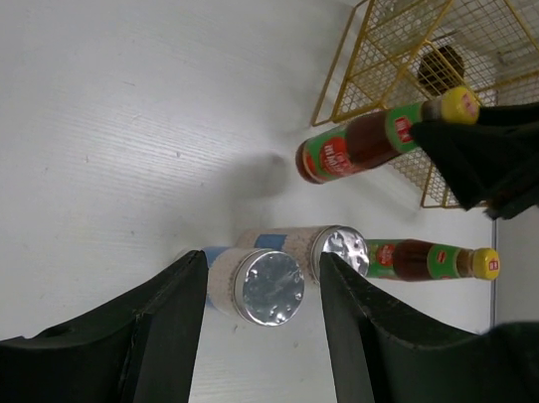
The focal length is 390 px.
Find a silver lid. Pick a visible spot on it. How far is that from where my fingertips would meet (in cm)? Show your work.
Where the fingertips would meet: pixel (263, 260), depth ~ 14.9 cm
Silver lid: pixel (269, 279), depth ~ 28.8 cm
Forward = object depth - fingertip depth = 28.8 - 14.9 = 13.9 cm
Right of the fingertips ~ 0.0 cm
Down from the fingertips ~ 2.9 cm
Straight-line distance = sqrt(forward**2 + right**2 + down**2) = sqrt(13.9**2 + 0.0**2 + 2.9**2) = 14.2 cm
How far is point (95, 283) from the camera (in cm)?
35.8
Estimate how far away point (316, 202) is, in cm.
51.2
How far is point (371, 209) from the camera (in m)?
0.570
